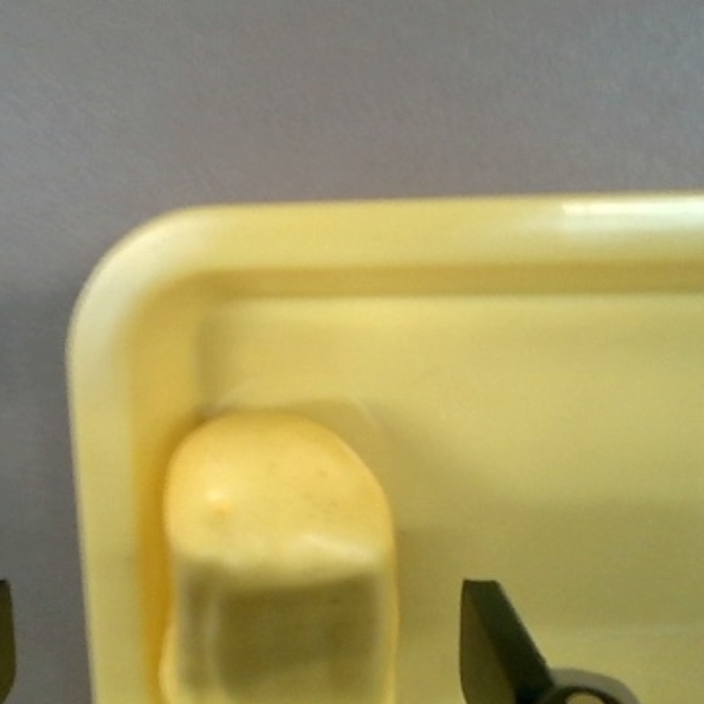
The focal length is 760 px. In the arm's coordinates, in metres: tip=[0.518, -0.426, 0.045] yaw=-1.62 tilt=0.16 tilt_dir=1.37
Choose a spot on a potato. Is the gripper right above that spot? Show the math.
Potato: pixel (283, 601)
Spot straight below the gripper: (251, 605)
Offset right in the image ≈ 0.007 m
Offset up in the image ≈ 0.000 m
Image right, in the arm's axes = (cos(yaw), sin(yaw)) = (cos(-1.62), sin(-1.62)) = (-0.049, -0.999)
Image up, in the arm's axes = (-sin(yaw), cos(yaw)) = (0.999, -0.049)
Move = offset right × image right + offset up × image up = 0.007 × (-0.049, -0.999) + 0.000 × (0.999, -0.049) = (0.000, -0.007) m
Goal = tip + move = (0.518, -0.426) + (0.000, -0.007) = (0.518, -0.433) m
Length of the move = √(0.000² + (-0.007)²) = 0.007 m
Lined up (within 0.02 m)? 0.007 < 0.02, so yes
